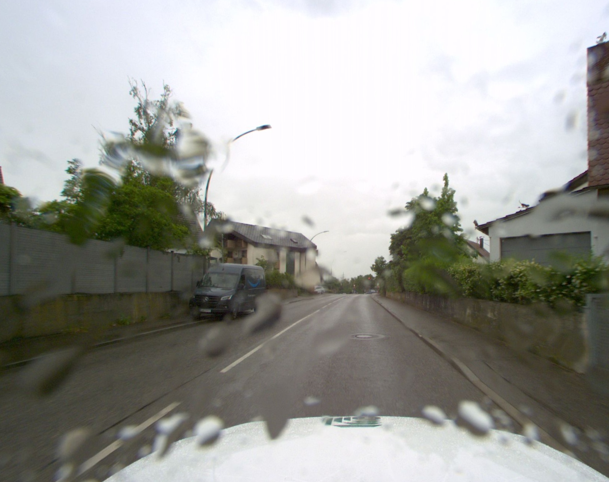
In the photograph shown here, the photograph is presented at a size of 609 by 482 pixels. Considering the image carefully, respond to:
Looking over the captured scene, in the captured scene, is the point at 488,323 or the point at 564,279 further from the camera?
the point at 488,323

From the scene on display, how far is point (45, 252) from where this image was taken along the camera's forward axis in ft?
36.1

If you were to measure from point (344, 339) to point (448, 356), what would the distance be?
3.28m

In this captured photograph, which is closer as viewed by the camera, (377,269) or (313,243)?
(377,269)

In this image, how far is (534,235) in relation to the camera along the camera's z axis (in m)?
11.8

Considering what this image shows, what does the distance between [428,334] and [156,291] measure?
11741mm

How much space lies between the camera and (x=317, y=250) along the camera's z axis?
67.6m

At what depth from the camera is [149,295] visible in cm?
1549

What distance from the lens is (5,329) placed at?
941cm

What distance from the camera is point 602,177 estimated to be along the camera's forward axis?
922 cm

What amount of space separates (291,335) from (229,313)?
640 centimetres

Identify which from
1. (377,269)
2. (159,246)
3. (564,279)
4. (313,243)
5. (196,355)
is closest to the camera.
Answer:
(564,279)

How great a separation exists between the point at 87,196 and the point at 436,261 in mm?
14389

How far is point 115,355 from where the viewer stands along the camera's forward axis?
8.36 meters

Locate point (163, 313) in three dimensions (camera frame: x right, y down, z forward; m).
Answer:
(-6.00, 3.19, 16.22)

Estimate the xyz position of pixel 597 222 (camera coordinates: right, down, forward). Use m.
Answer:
(9.25, -0.59, 10.44)

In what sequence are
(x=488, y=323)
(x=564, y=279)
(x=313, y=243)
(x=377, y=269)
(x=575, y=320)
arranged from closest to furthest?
(x=575, y=320) < (x=564, y=279) < (x=488, y=323) < (x=377, y=269) < (x=313, y=243)

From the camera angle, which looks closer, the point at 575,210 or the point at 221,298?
the point at 575,210

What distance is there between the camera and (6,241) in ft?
32.3

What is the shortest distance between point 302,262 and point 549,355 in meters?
58.6

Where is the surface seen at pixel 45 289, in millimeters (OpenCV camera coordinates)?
(-7073, 1406, 10830)

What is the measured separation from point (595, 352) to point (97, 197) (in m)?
15.7

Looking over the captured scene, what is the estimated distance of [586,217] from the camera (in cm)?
1066
